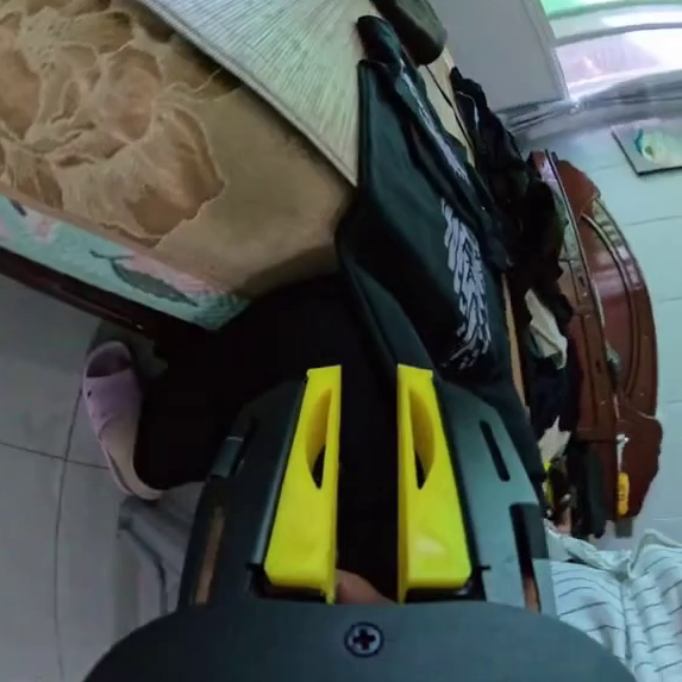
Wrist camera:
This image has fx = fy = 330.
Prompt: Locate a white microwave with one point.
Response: Not visible.

Prompt: Find any black long sleeve and give the pixel.
Response: (436, 238)

